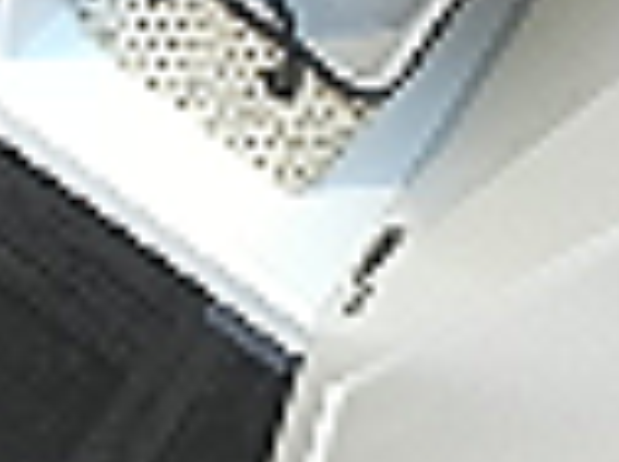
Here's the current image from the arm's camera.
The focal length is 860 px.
Question: How far away does pixel <250, 191> sit from the point where this was shot in centimetres?
Answer: 84.1 cm

Question: Check whether the distance from the camera to pixel <83, 417> exceeds 190 cm. Answer yes or no.
Answer: no

Question: Let me know the depth of pixel <122, 250>. Give it in centimetres.
Answer: 86.6 cm

Question: the depth at pixel <437, 93> in centimetres?
Answer: 92.5 cm

Question: How far is it from pixel <280, 319> over to pixel <437, 83> in centimetres?
Answer: 31.0 cm

Question: what is distance of pixel <44, 44> to the camera
Give it in centimetres.
Answer: 81.8 cm

